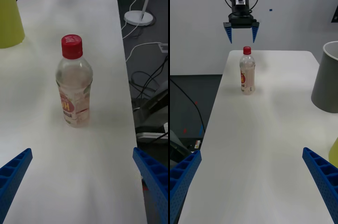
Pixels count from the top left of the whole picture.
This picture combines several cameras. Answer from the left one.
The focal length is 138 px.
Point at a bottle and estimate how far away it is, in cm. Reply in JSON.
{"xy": [74, 88], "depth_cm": 23.3}
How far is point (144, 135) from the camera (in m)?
0.757
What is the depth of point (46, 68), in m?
0.481
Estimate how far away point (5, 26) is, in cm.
49.5
